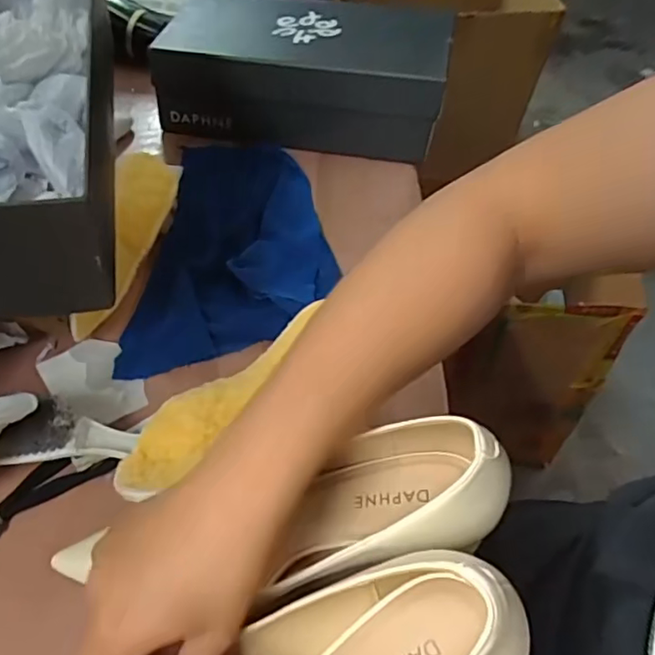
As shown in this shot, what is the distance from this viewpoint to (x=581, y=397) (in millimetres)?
1142

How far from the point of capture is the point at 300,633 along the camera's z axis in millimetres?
281

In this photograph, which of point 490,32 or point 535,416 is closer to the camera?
point 535,416

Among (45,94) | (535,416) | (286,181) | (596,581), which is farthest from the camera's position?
(535,416)

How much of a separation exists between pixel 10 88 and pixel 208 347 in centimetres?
23.6

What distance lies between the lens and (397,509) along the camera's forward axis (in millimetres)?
306

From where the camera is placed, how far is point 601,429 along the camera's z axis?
1378mm

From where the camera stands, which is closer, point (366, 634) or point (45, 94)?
point (366, 634)

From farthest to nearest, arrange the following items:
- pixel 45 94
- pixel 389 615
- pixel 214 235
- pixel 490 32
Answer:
pixel 490 32
pixel 214 235
pixel 45 94
pixel 389 615

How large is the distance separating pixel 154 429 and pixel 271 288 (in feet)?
0.554

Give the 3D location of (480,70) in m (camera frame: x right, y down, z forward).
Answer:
(0.392, -0.691, 1.665)

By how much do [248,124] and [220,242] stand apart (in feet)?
0.587

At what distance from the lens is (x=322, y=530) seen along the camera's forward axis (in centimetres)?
31.3

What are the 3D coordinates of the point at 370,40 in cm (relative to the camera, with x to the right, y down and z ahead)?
(3.9, -30.0, 62.7)

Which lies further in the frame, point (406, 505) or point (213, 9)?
point (213, 9)

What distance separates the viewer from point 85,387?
16.37 inches

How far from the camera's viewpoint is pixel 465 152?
1.966 m

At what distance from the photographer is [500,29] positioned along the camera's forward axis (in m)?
1.570

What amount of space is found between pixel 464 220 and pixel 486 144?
177.8cm

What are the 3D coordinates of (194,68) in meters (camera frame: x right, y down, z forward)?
(-0.143, -0.273, 0.599)

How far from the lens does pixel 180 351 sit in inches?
17.61

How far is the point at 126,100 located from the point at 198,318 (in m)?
0.392

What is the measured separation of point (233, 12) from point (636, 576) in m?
0.619
